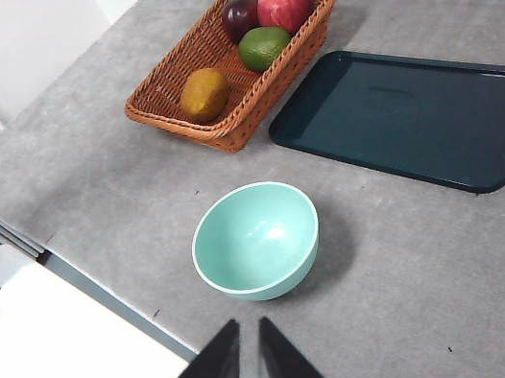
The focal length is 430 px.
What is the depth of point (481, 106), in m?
0.443
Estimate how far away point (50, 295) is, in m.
0.513
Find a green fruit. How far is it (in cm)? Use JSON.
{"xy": [264, 47], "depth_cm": 54.9}
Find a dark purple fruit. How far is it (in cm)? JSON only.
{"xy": [241, 16], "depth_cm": 59.5}
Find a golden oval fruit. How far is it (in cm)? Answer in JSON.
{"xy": [204, 93], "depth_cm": 54.5}
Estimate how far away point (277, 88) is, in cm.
54.3
